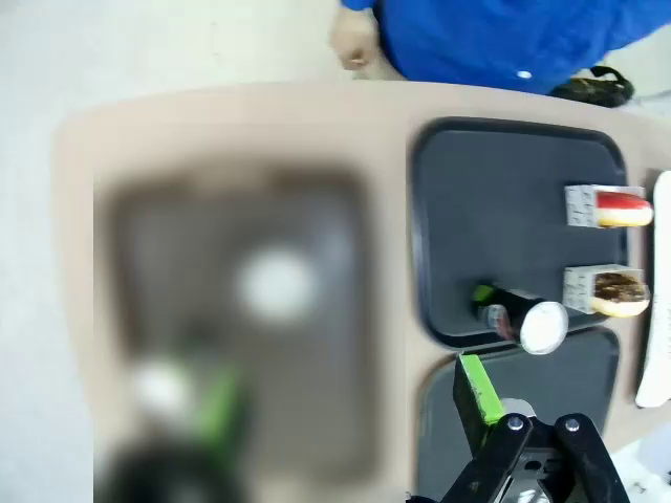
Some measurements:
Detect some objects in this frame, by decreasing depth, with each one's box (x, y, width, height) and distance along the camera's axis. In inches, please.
black tray: [414, 327, 206, 174], 18.0 in
black tray: [410, 118, 217, 230], 16.1 in
black tray: [111, 163, 264, 313], 15.0 in
hot dog: [597, 191, 56, 36], 13.7 in
black can: [473, 285, 95, 69], 12.2 in

